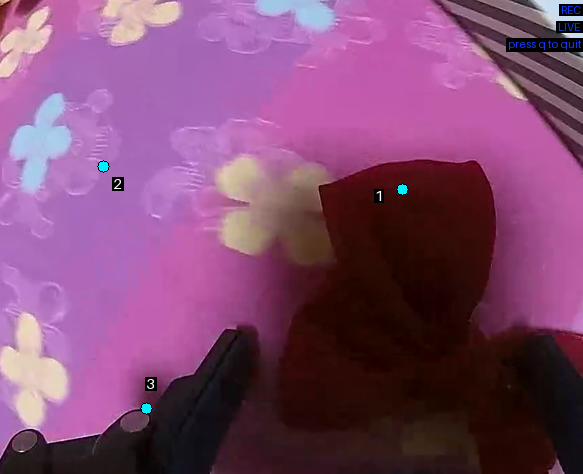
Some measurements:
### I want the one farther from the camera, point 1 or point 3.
point 3

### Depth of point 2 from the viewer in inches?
approximately 5.8 in

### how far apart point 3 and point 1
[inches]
approximately 4.2 in

